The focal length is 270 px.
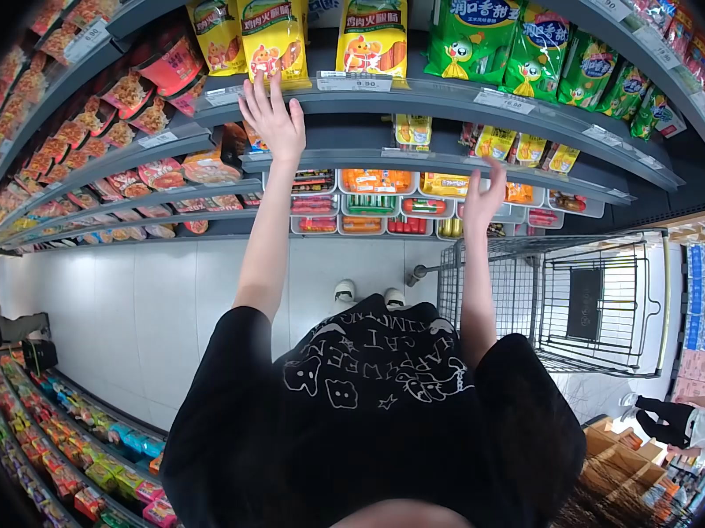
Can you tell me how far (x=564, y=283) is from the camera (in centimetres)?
80.6

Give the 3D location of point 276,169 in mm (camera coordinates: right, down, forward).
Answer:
(-118, -146, 391)

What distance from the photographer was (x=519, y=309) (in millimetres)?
919

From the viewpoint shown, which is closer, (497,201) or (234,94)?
(234,94)

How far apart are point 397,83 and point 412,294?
1102 mm

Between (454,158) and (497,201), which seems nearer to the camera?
(497,201)

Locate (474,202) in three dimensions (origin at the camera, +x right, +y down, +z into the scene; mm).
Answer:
(190, -97, 387)

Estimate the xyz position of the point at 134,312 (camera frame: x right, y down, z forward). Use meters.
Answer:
(-1.508, 0.324, 1.394)

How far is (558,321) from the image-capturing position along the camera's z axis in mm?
816

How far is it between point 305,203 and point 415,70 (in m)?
0.71

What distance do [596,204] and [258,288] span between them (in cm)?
110.6

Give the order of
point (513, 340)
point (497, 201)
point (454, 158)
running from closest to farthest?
point (513, 340) < point (497, 201) < point (454, 158)

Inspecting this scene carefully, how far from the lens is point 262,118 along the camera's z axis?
342 mm

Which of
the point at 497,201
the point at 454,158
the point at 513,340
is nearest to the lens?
the point at 513,340

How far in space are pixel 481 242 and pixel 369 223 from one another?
0.88m

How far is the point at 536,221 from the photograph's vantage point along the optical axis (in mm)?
946

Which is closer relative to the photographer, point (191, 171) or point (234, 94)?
point (234, 94)

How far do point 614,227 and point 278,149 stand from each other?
1121 mm

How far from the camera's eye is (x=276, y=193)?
38.2 centimetres

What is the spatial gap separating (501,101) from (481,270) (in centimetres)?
27.0

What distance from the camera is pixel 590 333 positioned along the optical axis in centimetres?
65.6

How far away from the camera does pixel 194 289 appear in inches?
54.64

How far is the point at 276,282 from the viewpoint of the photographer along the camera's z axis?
0.36 metres
